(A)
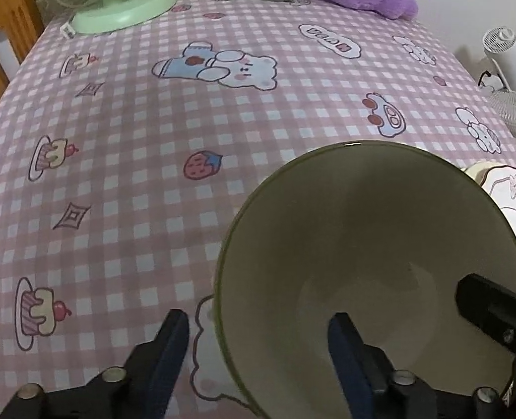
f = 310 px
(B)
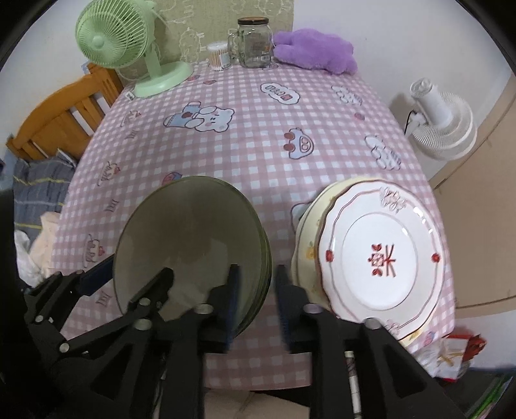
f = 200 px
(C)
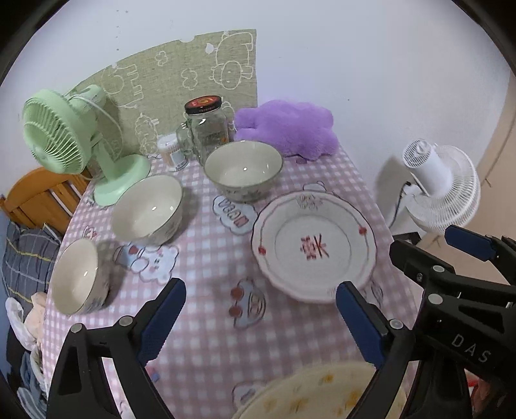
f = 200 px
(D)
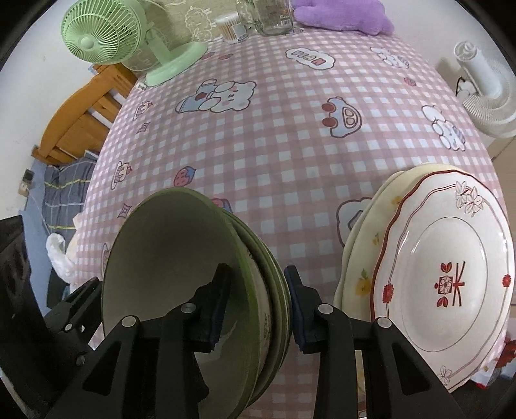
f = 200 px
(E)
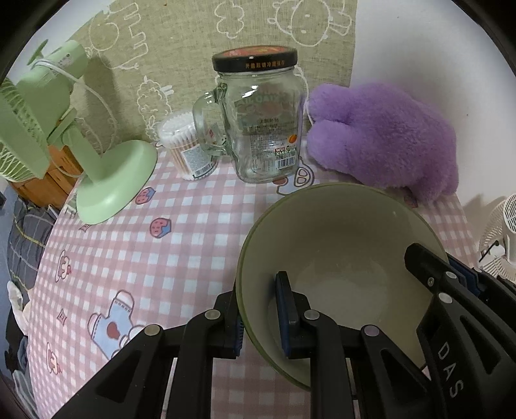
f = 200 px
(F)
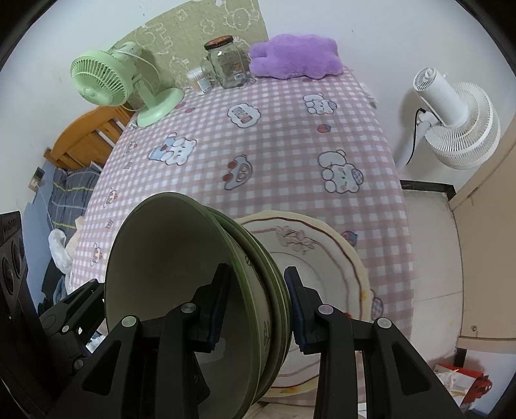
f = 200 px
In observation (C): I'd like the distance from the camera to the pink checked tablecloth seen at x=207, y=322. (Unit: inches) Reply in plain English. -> In camera coordinates, the pink checked tablecloth seen at x=207, y=322 has a depth of 8.9 inches.
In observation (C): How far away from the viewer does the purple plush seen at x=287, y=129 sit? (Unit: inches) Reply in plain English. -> In camera coordinates, the purple plush seen at x=287, y=129 has a depth of 14.2 inches.
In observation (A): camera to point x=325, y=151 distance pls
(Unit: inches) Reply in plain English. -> From where the picture was taken, point x=325, y=151 is about 4.9 inches away.
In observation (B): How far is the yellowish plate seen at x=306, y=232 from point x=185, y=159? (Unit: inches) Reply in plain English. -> The actual distance between the yellowish plate seen at x=306, y=232 and point x=185, y=159 is close to 8.2 inches.
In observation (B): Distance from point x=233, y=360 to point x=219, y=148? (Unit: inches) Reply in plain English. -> The real-world distance between point x=219, y=148 and point x=233, y=360 is approximately 11.2 inches.
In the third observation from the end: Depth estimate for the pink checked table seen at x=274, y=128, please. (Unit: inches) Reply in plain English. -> From the lens, the pink checked table seen at x=274, y=128 is about 8.1 inches away.
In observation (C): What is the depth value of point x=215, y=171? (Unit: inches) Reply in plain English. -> From the lens, point x=215, y=171 is about 12.6 inches away.
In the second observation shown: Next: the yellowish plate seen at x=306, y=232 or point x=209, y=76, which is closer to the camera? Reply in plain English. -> When the yellowish plate seen at x=306, y=232 and point x=209, y=76 are compared by distance to the camera, the closer is the yellowish plate seen at x=306, y=232.
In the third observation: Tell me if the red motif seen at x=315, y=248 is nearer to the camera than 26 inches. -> yes
